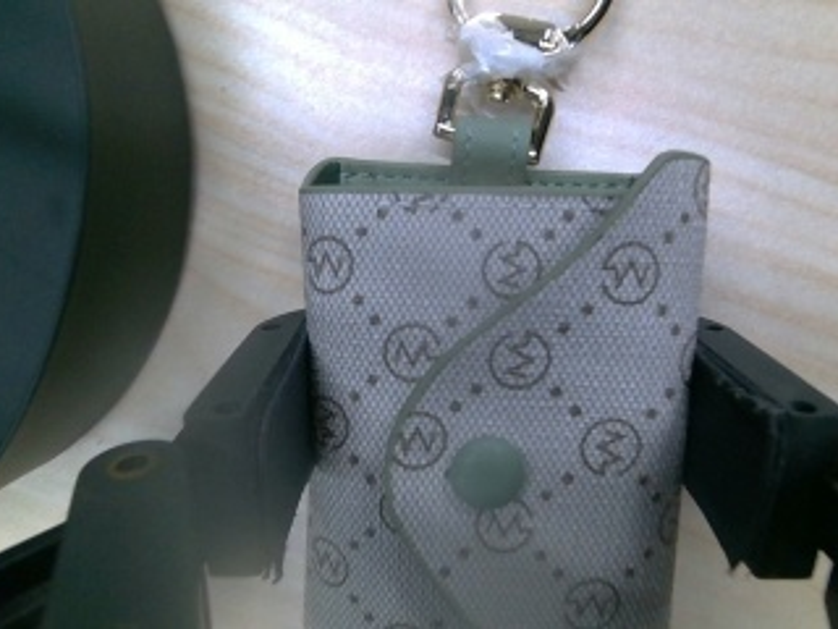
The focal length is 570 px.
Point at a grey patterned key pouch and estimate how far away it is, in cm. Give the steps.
Pixel: (501, 281)
Edge pixels: (315, 373), (687, 373)
Size in pixels = 687 - 315 = 372 px
Physical size ≈ 4.7 cm
Distance from the camera = focal length * physical size / size in pixels = 570 * 4.7 / 372 = 7.2 cm
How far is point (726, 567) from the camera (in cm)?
10.9
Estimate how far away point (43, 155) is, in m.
0.103
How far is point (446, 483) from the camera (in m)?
0.080
